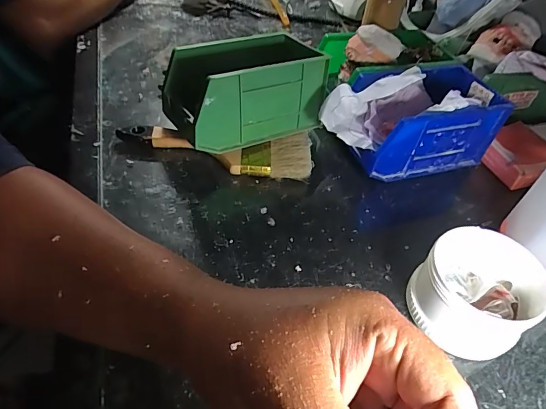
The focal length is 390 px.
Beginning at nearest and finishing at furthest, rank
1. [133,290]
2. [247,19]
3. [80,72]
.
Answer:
[133,290]
[80,72]
[247,19]

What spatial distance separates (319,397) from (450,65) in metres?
0.468

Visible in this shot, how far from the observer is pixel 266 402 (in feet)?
0.499

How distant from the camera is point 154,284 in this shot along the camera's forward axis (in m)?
0.211

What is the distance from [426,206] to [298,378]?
0.341 meters

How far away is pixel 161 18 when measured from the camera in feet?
2.324

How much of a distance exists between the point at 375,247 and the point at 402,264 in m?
0.031

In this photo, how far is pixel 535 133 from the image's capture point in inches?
20.07

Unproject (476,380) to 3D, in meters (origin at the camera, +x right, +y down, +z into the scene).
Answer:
(0.164, 0.142, 0.309)

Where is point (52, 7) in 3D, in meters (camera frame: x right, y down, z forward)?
(-0.325, -0.290, 0.597)

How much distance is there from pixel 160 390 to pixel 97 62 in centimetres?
51.9

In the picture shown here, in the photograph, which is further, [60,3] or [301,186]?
[60,3]

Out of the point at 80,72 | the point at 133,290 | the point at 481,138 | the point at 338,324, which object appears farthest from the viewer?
the point at 80,72

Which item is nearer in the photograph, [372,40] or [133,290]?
[133,290]

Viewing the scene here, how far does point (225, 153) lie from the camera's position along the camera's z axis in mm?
440

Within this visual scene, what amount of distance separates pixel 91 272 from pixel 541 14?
25.58 inches

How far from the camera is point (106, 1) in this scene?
26.74 inches

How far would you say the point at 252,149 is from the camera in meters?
0.454

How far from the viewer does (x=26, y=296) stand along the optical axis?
24.4cm

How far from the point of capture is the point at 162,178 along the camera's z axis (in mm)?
433

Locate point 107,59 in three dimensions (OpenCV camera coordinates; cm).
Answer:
(-26.2, -22.8, 63.7)

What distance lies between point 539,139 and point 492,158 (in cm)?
8.1
